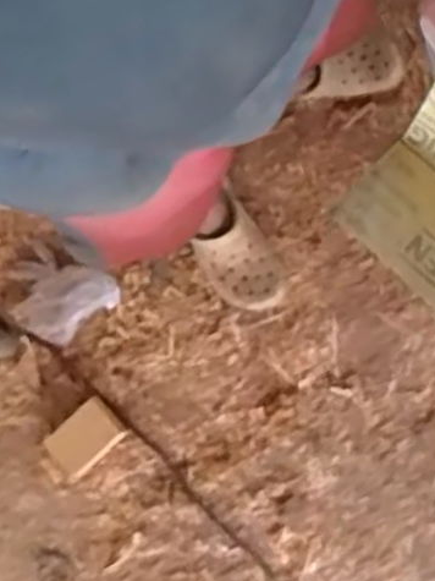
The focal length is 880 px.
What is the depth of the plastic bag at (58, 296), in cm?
143.9
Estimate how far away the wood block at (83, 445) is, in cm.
140.6
